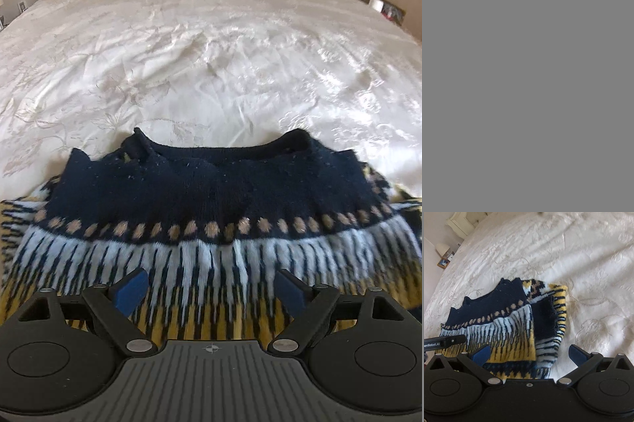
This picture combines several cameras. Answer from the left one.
Could you estimate how far the folded knit sweater at column 214, row 207 is from the camera?
Answer: 19 centimetres.
What depth does the camera see the spot at pixel column 315, row 24 at?
Answer: 47 centimetres.
For this image, determine the depth of the white bedspread at column 214, row 78.
Answer: 30 centimetres.
what is distance of the spot at pixel column 231, row 247 to the camera
Answer: 18 centimetres.
In this picture, how far from the camera is the spot at pixel column 317, row 158?
Answer: 22 centimetres.
I'd like the distance from the camera to the spot at pixel column 161, row 245.
Answer: 18 centimetres.
Can you measure the folded knit sweater at column 214, row 207 to the white bedspread at column 214, row 78?
Answer: 20 centimetres.
Please report the distance between the lens and the spot at pixel column 149, row 203.
Answer: 19 centimetres.
